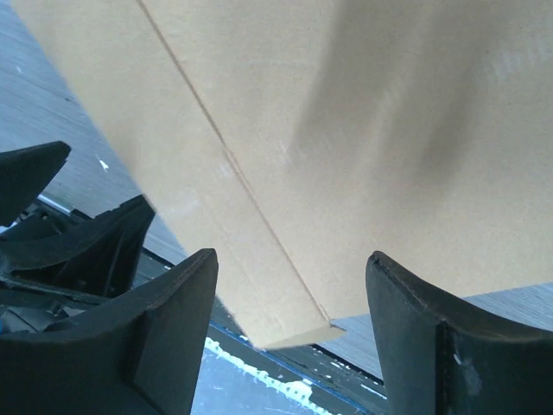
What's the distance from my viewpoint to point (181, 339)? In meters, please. About 0.105m from the camera.
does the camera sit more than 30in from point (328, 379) no
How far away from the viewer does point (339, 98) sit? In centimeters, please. Around 18.5cm.
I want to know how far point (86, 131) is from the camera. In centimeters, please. Somewhere near 39.7cm.
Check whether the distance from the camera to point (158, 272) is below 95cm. yes
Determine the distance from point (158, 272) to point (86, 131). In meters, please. It comes to 0.189m.
